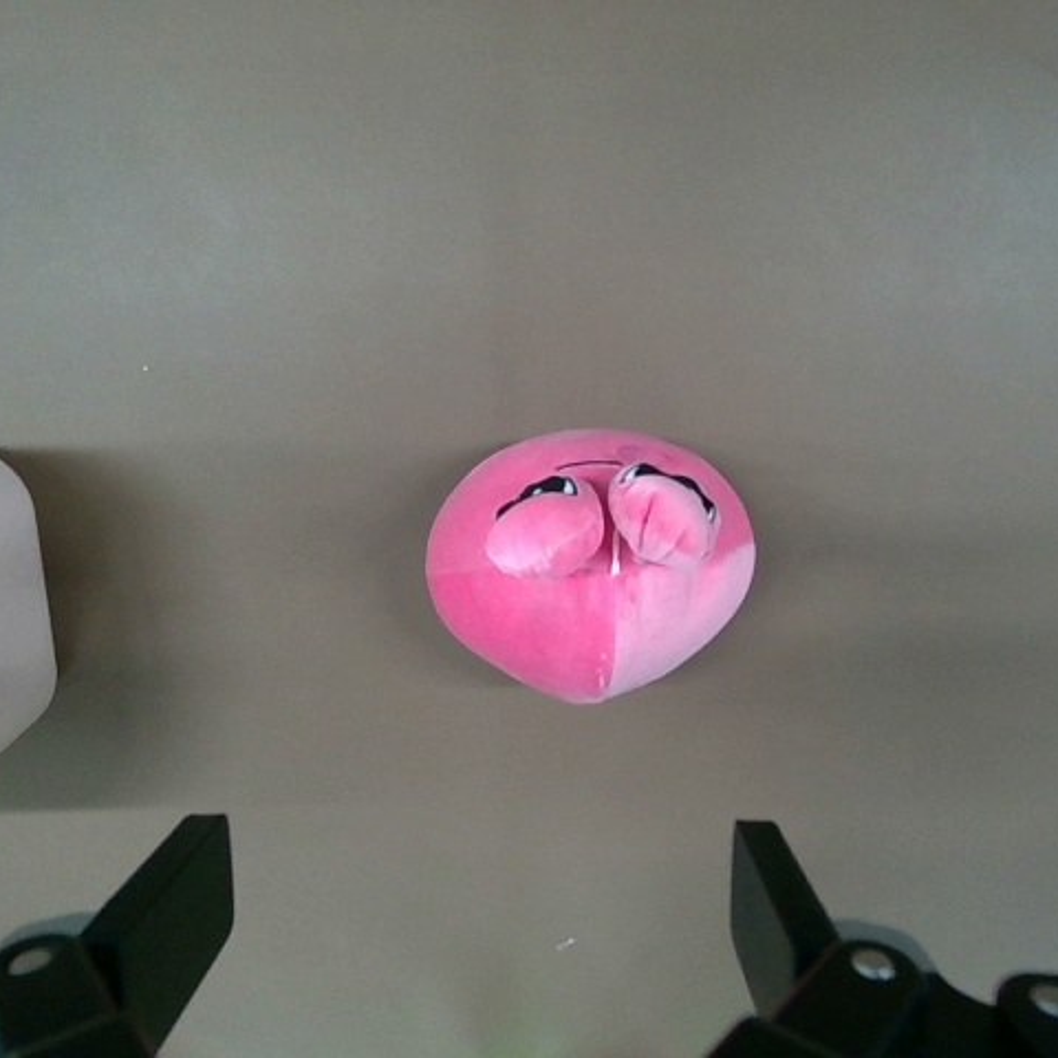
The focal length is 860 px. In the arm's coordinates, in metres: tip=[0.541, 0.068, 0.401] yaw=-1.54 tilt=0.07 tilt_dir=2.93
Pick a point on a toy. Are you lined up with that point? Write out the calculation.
Toy: pixel (589, 556)
Going straight down, the gripper lands at: (526, 572)
Gap right in the picture ~ 0.029 m
Gap up in the picture ~ 0.004 m
Picture right, in the arm's axes = (cos(yaw), sin(yaw)) = (cos(-1.54), sin(-1.54)) = (0.031, -1.000)
Picture up, in the arm's axes = (-sin(yaw), cos(yaw)) = (1.000, 0.031)
Move = gap right * picture right + gap up * picture up = 0.029 * (0.031, -1.000) + 0.004 * (1.000, 0.031) = (0.005, -0.029) m
New position = tip + move = (0.541, 0.068) + (0.005, -0.029) = (0.546, 0.039) m
Length of the move = sqrt(0.005**2 + (-0.029)**2) = 0.029 m
Lined up (within 0.02 m)? 0.029 >= 0.02, so no
